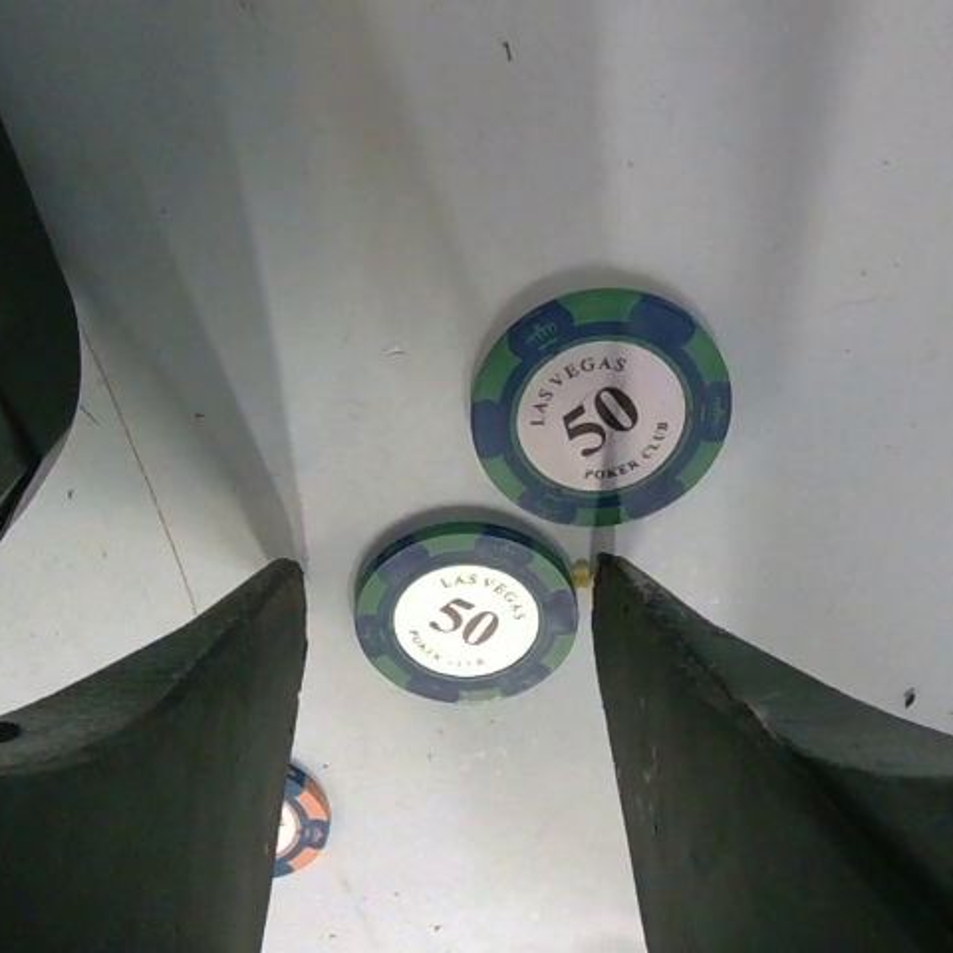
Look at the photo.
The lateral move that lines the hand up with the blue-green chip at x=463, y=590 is 0.003 meters to the right.
